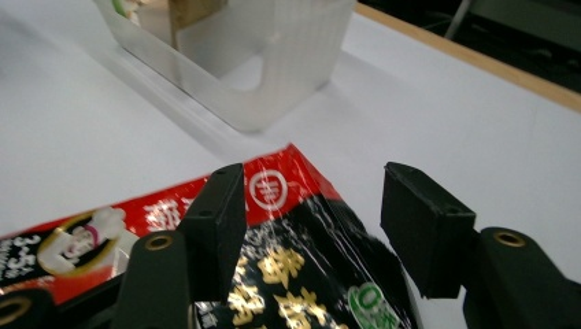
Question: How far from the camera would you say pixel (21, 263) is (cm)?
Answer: The camera is 14.3 cm from pixel (21, 263).

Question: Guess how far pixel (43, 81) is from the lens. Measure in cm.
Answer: That's 28.2 cm.

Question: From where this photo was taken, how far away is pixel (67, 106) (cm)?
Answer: 26.5 cm from the camera.

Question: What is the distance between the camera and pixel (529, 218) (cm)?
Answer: Maybe 22.7 cm.

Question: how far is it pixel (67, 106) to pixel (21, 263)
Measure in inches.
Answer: My estimate is 6.8 in.

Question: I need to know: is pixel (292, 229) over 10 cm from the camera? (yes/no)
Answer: yes

